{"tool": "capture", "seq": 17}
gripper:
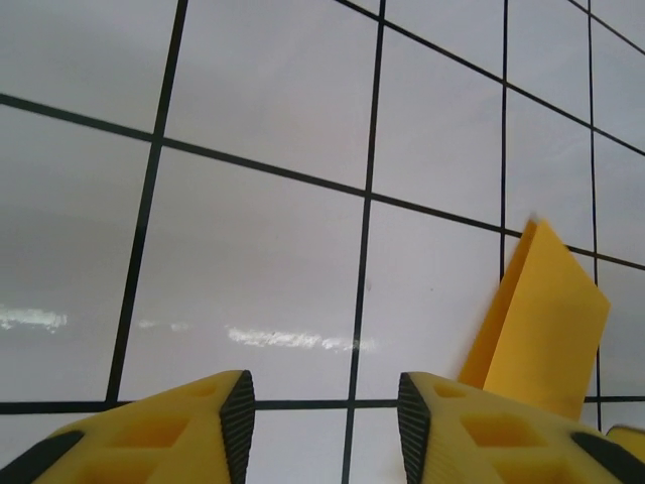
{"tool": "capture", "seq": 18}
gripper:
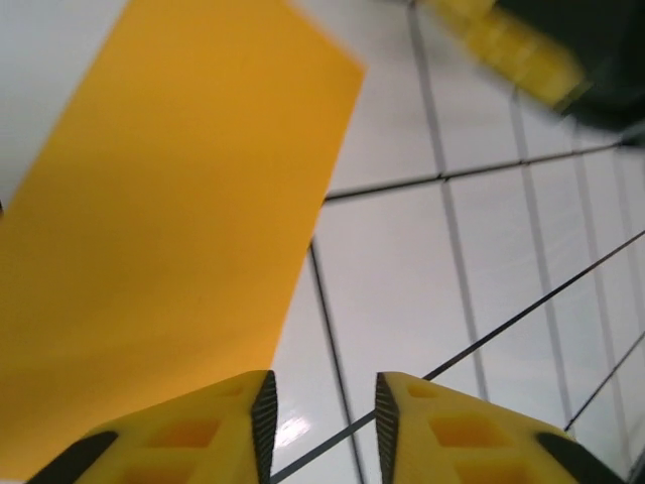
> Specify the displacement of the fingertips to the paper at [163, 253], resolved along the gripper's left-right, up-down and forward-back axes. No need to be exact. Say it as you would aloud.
Left by fifty-four millimetres / up by eleven millimetres / forward by forty-seven millimetres.
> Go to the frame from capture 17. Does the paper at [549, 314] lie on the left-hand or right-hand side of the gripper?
Right.
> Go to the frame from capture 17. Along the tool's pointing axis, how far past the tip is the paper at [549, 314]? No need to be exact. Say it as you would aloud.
One hundred forty-one millimetres.
